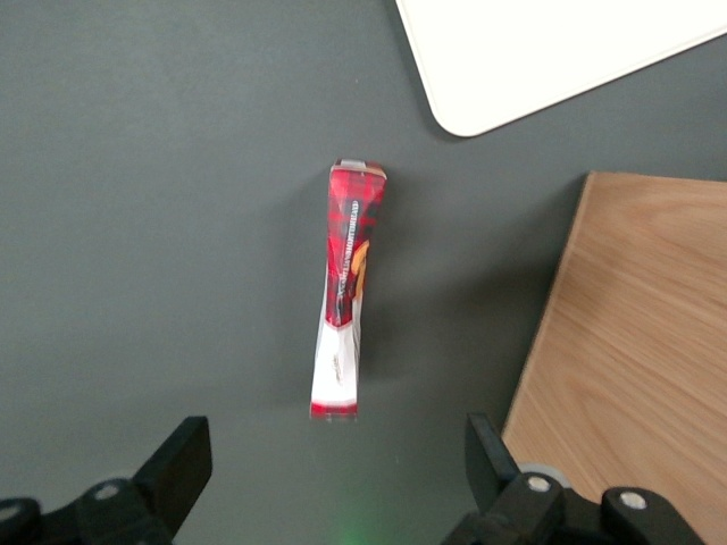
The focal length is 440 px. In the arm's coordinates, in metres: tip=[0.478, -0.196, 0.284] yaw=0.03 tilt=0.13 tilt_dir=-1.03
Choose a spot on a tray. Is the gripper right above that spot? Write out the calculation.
Tray: at (534, 51)
Where the gripper would land: (334, 284)
Error right in the picture ≈ 0.180 m
Error up in the picture ≈ 0.181 m
Picture right, in the arm's axes = (cos(yaw), sin(yaw)) = (cos(0.03), sin(0.03)) = (1.000, 0.030)
Picture up, in the arm's axes = (-sin(yaw), cos(yaw)) = (-0.030, 1.000)
Move = error right × picture right + error up × picture up = 0.180 × (1.000, 0.030) + 0.181 × (-0.030, 1.000) = (0.175, 0.186) m
New position = tip + move = (0.478, -0.196) + (0.175, 0.186) = (0.653, -0.010) m
Distance to move = √(0.175² + 0.186²) = 0.255 m
Lined up (within 0.02 m)? 0.255 ≥ 0.02, so no
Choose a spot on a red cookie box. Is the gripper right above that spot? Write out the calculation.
Red cookie box: at (345, 303)
Where the gripper would land: (334, 284)
Error right in the picture ≈ 0.009 m
Error up in the picture ≈ -0.016 m
Picture right, in the arm's axes = (cos(yaw), sin(yaw)) = (cos(0.03), sin(0.03)) = (1.000, 0.030)
Picture up, in the arm's axes = (-sin(yaw), cos(yaw)) = (-0.030, 1.000)
Move = error right × picture right + error up × picture up = 0.009 × (1.000, 0.030) + (-0.016) × (-0.030, 1.000) = (0.009, -0.016) m
New position = tip + move = (0.478, -0.196) + (0.009, -0.016) = (0.487, -0.212) m
Distance to move = √(0.009² + (-0.016)²) = 0.018 m
Lined up (within 0.02 m)? 0.018 < 0.02, so yes
